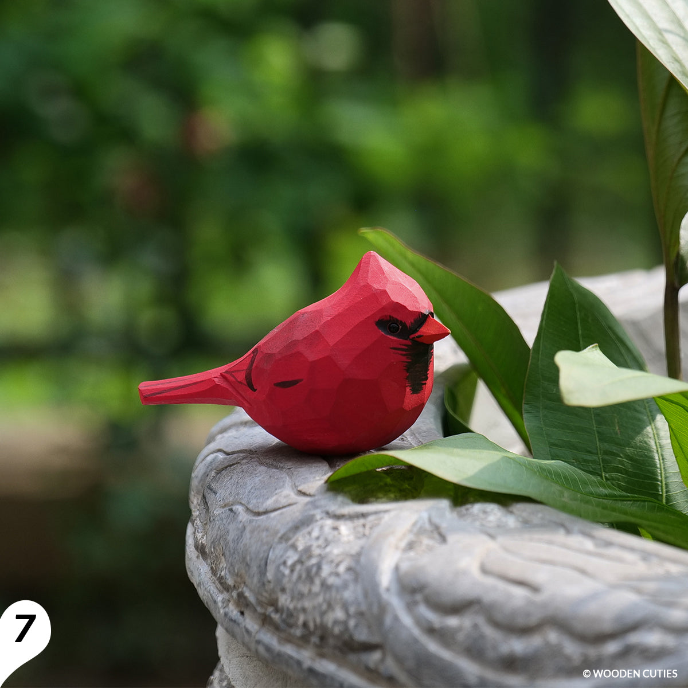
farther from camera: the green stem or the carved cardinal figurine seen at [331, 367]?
the green stem

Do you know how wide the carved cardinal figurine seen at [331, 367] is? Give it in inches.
2 inches

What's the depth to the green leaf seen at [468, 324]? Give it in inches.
17 inches

